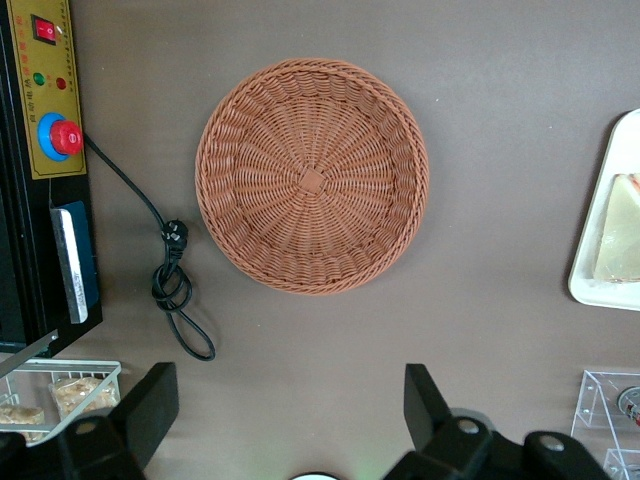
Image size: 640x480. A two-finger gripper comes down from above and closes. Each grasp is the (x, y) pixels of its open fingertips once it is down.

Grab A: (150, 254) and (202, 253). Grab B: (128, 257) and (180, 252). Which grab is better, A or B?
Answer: A

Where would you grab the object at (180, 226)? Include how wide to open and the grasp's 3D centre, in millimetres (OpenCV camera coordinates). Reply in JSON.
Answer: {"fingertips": [[143, 268], [195, 263]], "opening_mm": 81, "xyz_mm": [-227, 30, 572]}

